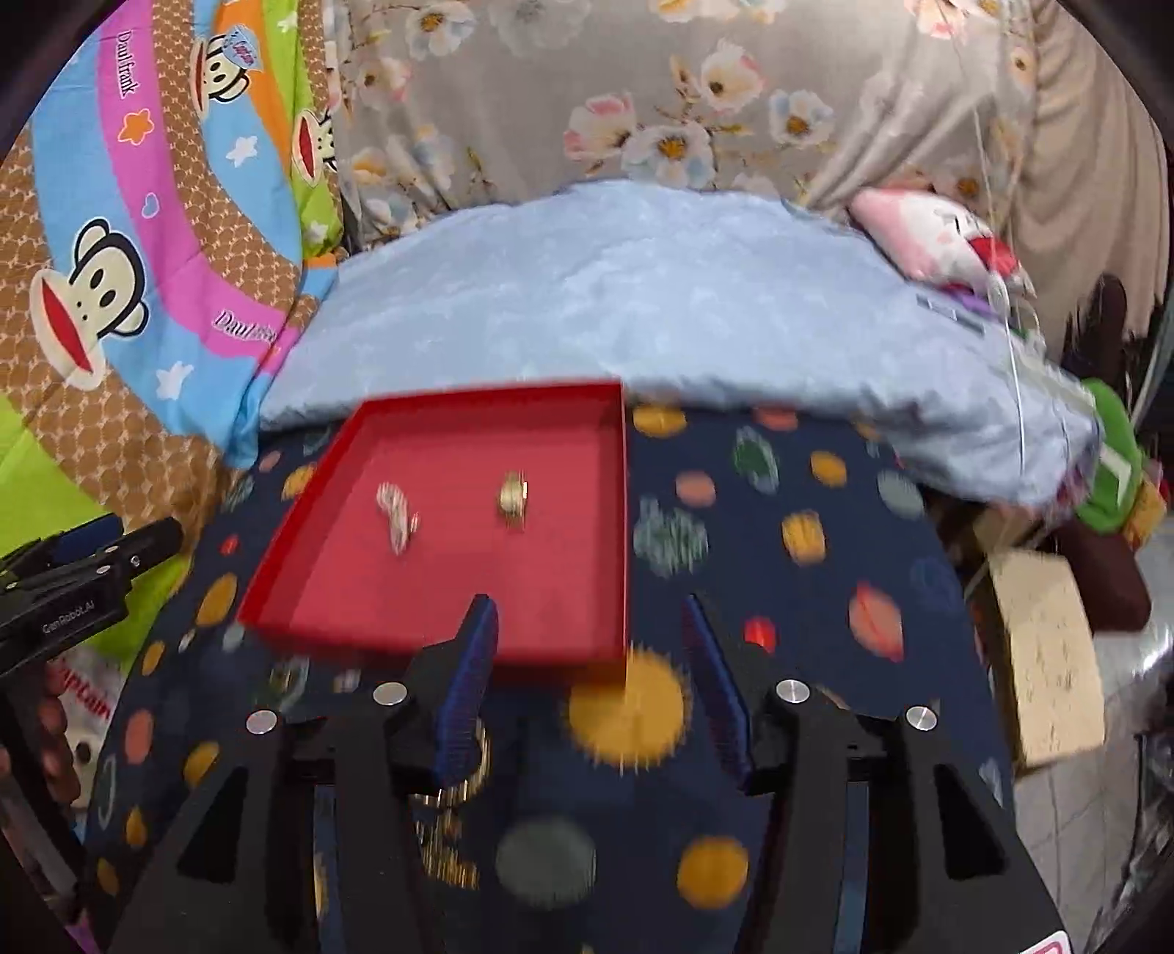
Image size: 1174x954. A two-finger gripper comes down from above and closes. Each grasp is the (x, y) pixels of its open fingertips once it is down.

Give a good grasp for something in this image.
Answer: [[376, 528], [423, 507]]

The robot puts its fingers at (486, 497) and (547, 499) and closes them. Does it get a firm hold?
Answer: Yes

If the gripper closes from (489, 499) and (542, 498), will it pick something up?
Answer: Yes

